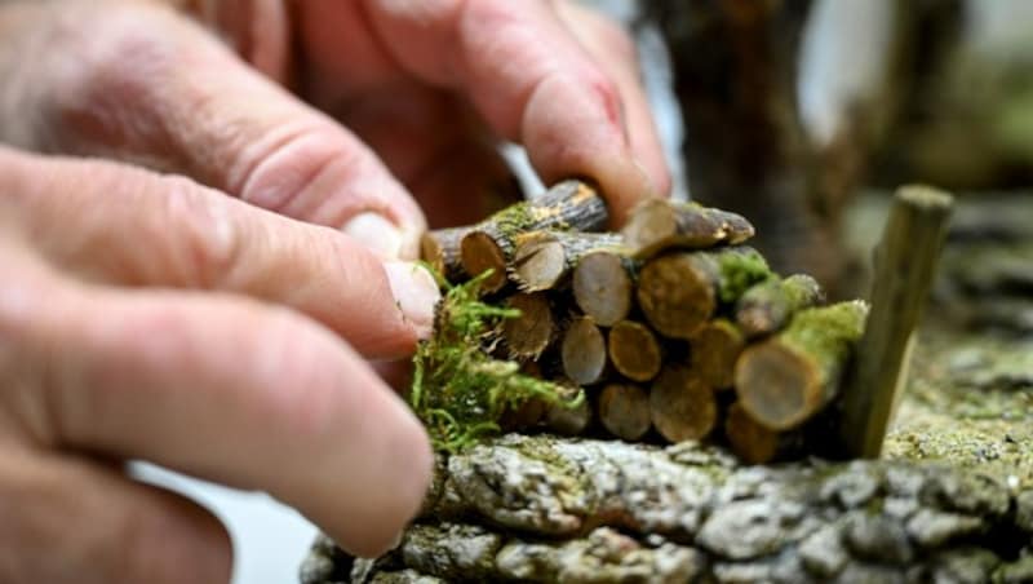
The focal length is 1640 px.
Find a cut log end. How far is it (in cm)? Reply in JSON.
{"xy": [777, 385], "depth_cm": 21.8}
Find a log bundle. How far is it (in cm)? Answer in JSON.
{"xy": [659, 324], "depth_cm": 23.1}
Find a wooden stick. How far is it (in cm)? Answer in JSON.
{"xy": [892, 313], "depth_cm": 21.5}
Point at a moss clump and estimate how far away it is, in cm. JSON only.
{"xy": [471, 372], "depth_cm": 24.7}
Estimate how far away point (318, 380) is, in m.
0.198
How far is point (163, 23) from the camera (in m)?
0.324
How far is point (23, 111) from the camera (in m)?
0.346
